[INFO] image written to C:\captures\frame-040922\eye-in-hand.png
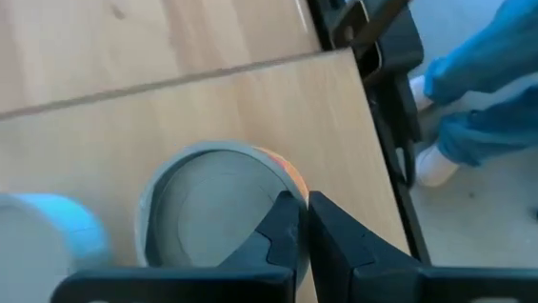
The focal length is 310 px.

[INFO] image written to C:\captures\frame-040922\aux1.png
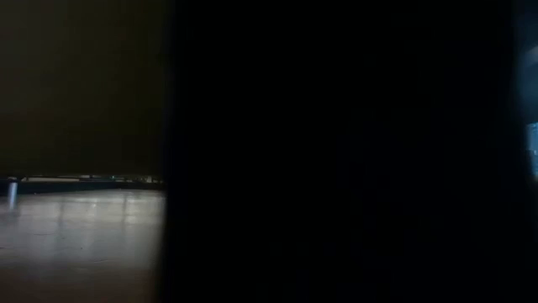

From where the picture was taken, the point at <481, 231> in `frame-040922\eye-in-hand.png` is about 102.2 centimeters away.
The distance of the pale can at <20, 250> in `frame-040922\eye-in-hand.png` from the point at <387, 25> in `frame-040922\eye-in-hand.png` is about 17.1 centimeters.
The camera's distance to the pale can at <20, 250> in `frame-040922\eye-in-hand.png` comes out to 11.2 centimeters.
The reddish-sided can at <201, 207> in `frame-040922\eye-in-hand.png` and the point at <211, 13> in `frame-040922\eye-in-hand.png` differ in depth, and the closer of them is the reddish-sided can at <201, 207> in `frame-040922\eye-in-hand.png`.
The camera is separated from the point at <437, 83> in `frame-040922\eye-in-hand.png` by 89.0 centimeters.
